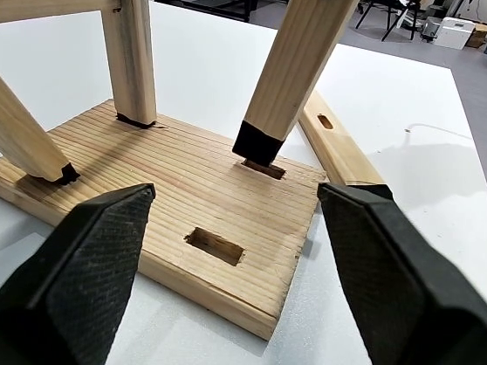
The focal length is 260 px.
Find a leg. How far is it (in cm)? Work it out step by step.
Location: (126, 26)
Endpoints: (104, 37), (149, 34)
Span in the image = √((149 − 104)² + (37 − 34)²) = 45 px
True span ≈ 3.5 cm
Distance = focal length × true span / span in the image = 260 × 3.5 / 45 = 20.2 cm
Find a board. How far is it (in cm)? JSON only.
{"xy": [229, 225], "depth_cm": 17.8}
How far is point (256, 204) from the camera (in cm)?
19.5
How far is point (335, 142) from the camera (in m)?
0.282
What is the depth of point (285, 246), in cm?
17.2
